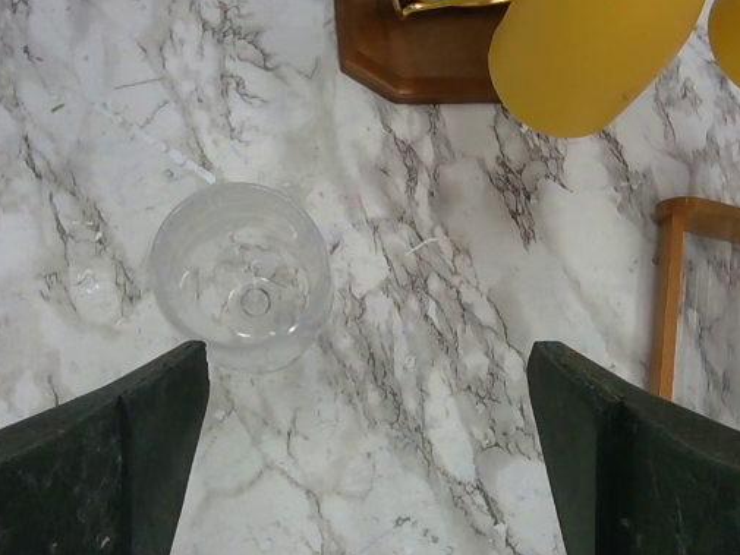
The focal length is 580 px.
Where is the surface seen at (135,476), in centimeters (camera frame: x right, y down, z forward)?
(-4.3, 3.7, 10.7)

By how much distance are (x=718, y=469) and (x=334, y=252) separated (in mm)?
328

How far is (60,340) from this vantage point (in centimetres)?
35.0

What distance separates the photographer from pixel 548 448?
0.131m

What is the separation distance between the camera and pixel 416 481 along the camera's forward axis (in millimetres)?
366

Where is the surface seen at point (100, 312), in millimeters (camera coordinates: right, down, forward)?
(-164, 21, 356)

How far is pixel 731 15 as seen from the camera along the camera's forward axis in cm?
29.4

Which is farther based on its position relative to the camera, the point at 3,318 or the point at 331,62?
the point at 331,62

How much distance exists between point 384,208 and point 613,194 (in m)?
0.174

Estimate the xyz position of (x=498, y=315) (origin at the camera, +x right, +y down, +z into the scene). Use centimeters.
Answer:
(8.9, 2.6, 39.3)

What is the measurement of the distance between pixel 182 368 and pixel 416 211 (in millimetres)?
283

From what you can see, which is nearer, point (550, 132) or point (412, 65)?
point (550, 132)

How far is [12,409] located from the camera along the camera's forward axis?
13.39 inches

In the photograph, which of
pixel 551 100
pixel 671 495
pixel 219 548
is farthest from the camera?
pixel 219 548

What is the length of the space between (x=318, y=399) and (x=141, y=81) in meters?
0.238

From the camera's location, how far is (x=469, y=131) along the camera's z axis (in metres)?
0.413

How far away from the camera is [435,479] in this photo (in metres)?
0.368

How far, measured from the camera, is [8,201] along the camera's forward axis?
0.360 m

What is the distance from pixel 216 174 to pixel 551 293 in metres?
0.242

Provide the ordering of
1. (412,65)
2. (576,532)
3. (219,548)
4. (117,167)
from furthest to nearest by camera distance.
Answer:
(412,65) → (117,167) → (219,548) → (576,532)

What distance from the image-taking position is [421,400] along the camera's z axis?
37.5 cm

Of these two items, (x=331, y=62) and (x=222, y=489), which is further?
(x=331, y=62)

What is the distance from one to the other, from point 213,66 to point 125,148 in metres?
0.080
